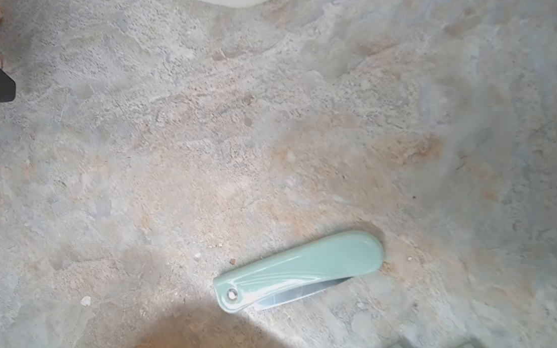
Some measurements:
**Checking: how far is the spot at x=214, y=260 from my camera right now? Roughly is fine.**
It's about 0.22 metres away.

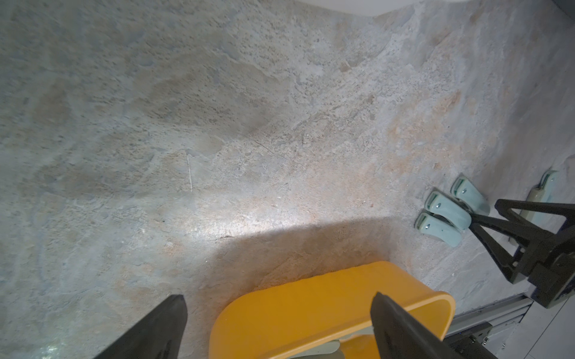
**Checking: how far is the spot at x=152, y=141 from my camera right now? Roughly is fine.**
It's about 0.12 metres away.

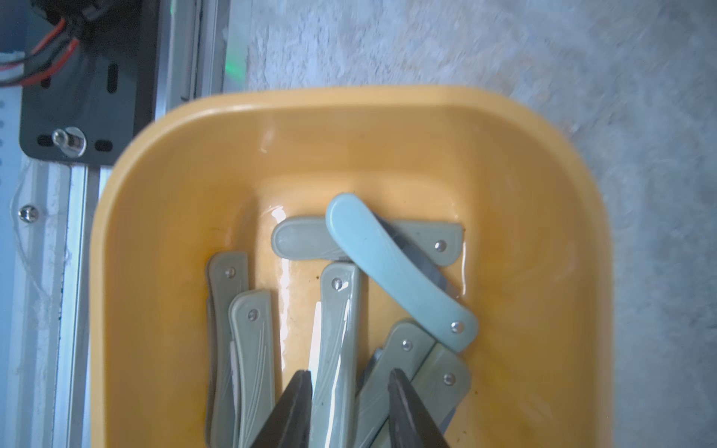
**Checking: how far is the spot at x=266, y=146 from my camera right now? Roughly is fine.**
It's about 0.10 metres away.

